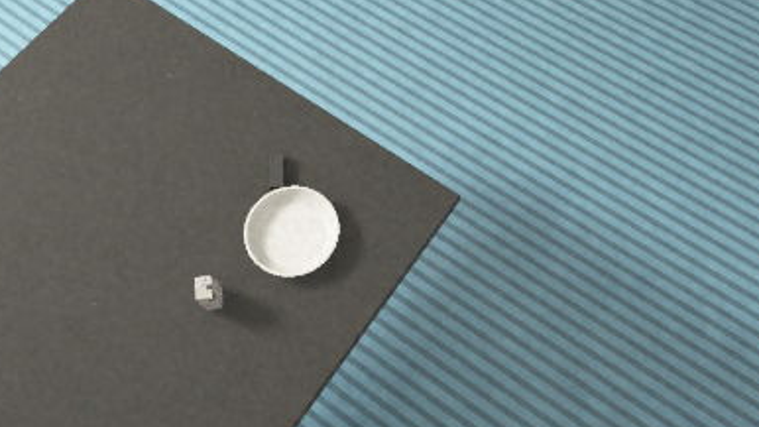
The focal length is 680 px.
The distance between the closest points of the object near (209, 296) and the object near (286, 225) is 2.3 inches.
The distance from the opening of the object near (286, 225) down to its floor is 0.8 inches.
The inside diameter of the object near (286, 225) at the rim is 5.3 inches.
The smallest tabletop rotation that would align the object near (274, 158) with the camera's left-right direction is 87 degrees.
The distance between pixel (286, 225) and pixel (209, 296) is 6.5 inches.
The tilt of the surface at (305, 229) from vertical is 90 degrees.
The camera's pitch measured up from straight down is 21 degrees.
